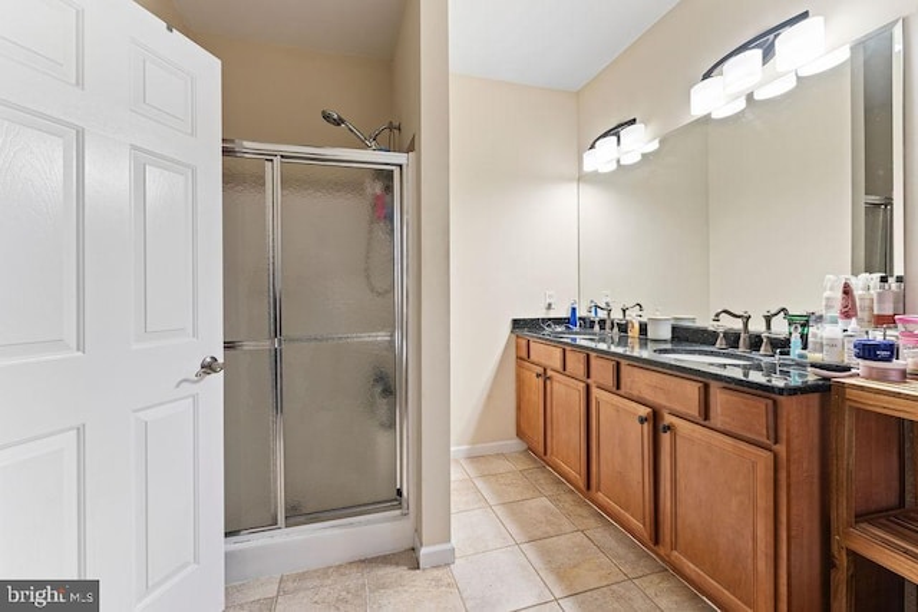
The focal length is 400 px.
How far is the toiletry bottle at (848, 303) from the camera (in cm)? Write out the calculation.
Endpoints: (848, 277), (848, 329)
True span ≈ 18.3 cm
Apparent span = 329 − 277 = 52 px
Distance = focal length × true span ÷ apparent span = 400 × 18.3 ÷ 52 = 140.8 cm
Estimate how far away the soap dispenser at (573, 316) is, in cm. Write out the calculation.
Endpoints: (572, 301), (574, 329)
True span ≈ 21.5 cm
Apparent span = √((574 − 572)² + (329 − 301)²) = 28 px
Distance = focal length × true span ÷ apparent span = 400 × 21.5 ÷ 28 = 307.1 cm
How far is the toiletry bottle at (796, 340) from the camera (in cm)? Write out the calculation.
Endpoints: (796, 322), (796, 358)
True span ≈ 13.8 cm
Apparent span = 358 − 322 = 36 px
Distance = focal length × true span ÷ apparent span = 400 × 13.8 ÷ 36 = 153.3 cm
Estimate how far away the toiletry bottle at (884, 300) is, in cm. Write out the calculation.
Endpoints: (883, 274), (883, 326)
True span ≈ 17.4 cm
Apparent span = 326 − 274 = 52 px
Distance = focal length × true span ÷ apparent span = 400 × 17.4 ÷ 52 = 133.8 cm
